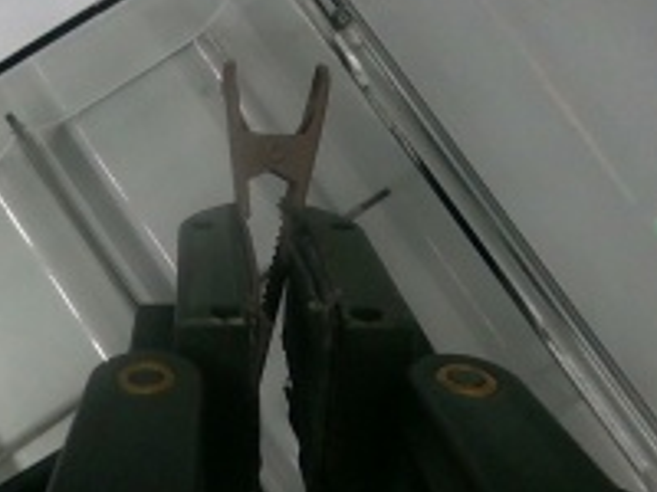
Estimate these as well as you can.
The camera depth at the lid at column 619, row 90 is 20 centimeters.
The depth of the point at column 234, row 27 is 18 centimeters.
In camera coordinates, the point at column 159, row 359 has a depth of 7 centimeters.
The photo places the point at column 83, row 405 at a depth of 7 centimeters.
